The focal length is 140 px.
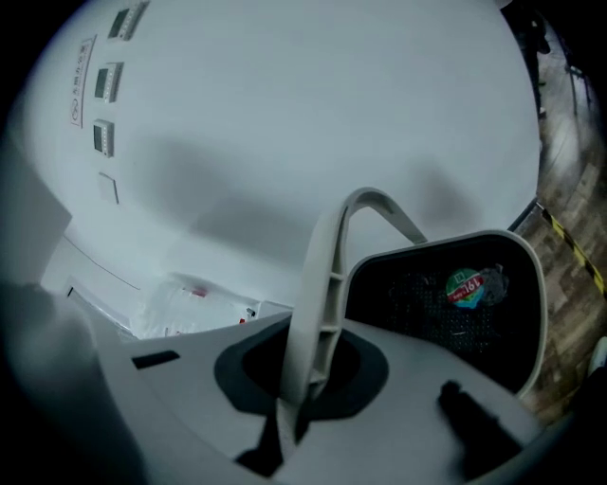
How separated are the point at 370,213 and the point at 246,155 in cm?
26.3

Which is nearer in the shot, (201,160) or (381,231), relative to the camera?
(201,160)

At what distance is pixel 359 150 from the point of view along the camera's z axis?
0.204 meters

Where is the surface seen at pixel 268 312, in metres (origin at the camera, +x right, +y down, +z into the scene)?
(-0.152, 0.290, 0.551)

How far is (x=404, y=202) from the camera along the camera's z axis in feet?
0.881

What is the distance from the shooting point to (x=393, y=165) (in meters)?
0.218

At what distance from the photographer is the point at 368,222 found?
30.0 centimetres

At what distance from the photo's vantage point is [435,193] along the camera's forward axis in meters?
0.249

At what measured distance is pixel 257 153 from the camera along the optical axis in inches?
8.17

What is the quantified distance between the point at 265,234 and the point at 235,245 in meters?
0.094

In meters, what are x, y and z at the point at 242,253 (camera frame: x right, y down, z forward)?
(-0.171, 0.029, 0.368)

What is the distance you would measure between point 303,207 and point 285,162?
0.305 ft

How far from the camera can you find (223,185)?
24.0 cm

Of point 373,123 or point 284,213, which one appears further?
point 284,213

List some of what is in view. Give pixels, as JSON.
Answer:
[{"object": "round coloured sticker", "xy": [470, 284]}]

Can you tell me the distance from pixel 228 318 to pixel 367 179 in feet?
2.038

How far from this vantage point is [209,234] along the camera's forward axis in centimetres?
32.0

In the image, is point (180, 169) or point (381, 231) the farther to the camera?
point (381, 231)
